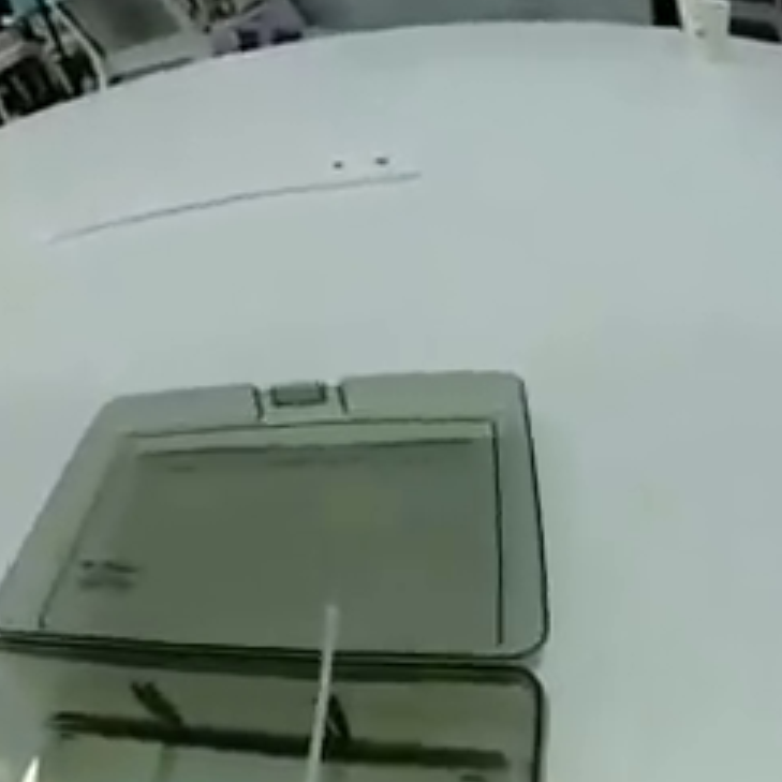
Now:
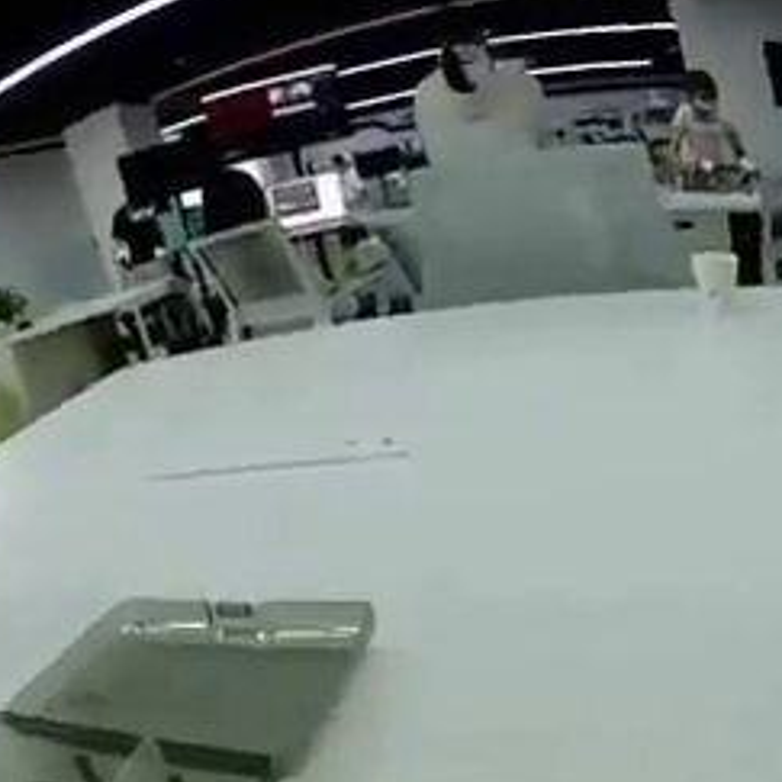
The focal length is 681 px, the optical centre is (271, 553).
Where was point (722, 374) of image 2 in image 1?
[744, 119]
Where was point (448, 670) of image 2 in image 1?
[612, 465]
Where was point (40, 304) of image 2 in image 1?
out of view
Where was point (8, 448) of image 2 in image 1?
out of view
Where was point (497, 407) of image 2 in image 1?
[500, 126]
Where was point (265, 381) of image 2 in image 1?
[178, 113]
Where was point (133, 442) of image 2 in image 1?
[31, 200]
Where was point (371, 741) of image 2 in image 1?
[554, 579]
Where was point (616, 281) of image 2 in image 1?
[567, 11]
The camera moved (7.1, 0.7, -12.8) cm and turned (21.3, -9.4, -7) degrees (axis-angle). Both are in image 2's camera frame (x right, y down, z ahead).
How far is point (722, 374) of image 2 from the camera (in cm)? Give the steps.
Match in image 1: (744, 119)
Lens distortion: too large to triangulate
Depth ≈ 55.1 cm
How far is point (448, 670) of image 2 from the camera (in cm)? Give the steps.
Match in image 1: (612, 465)
Lens distortion: too large to triangulate
Depth ≈ 32.5 cm
